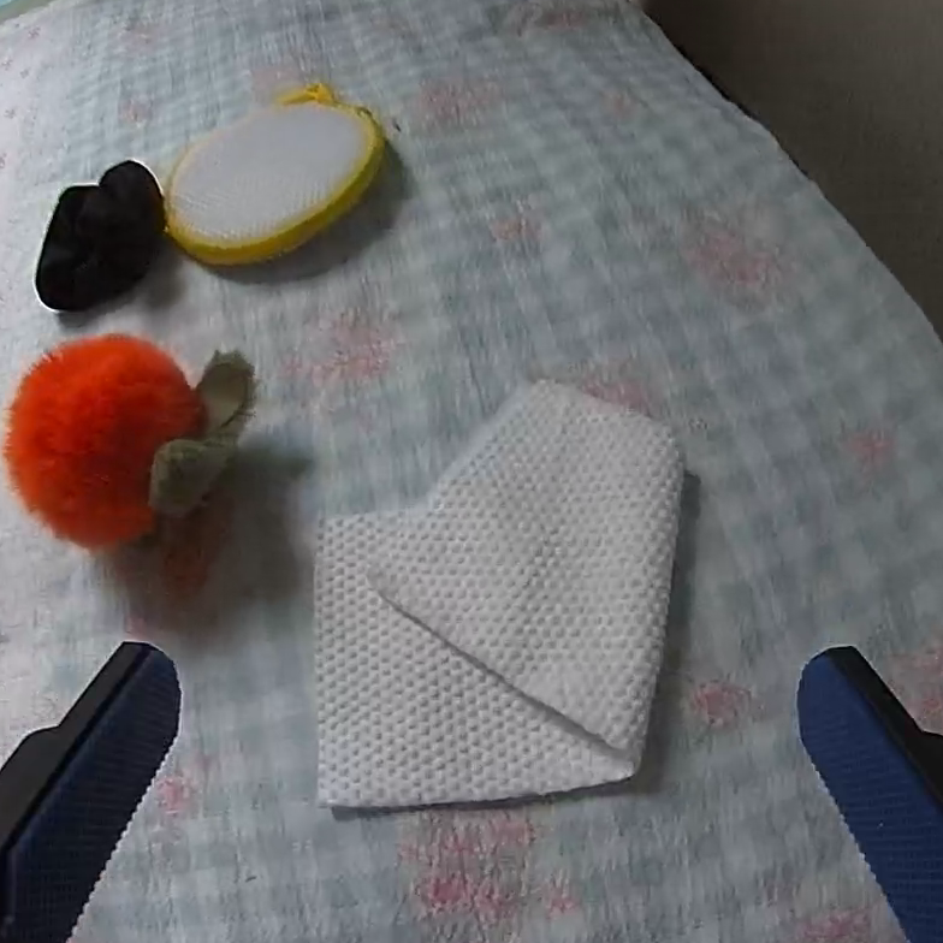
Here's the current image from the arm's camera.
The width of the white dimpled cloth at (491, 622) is 11.2 cm.
